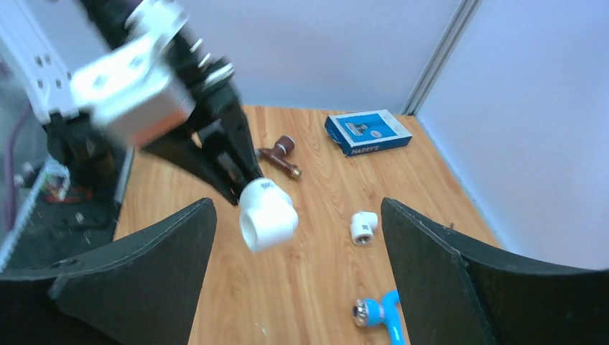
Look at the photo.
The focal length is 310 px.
Write the position of the blue-handled faucet relative to the camera as x, y, z, in centimetres, using the axes x right, y down, z forward.
=> (10.1, 20.2, 43.0)
Locate the white elbow fitting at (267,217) in 3D relative to the camera. Output x, y, z in centimetres, where the axes are x right, y down, z forward.
=> (-2.5, 3.5, 22.9)
Give the brown-handled tap's coordinates in the camera frame, in centimetres, with axes x right, y down, z forward.
=> (-5.2, -3.4, 63.2)
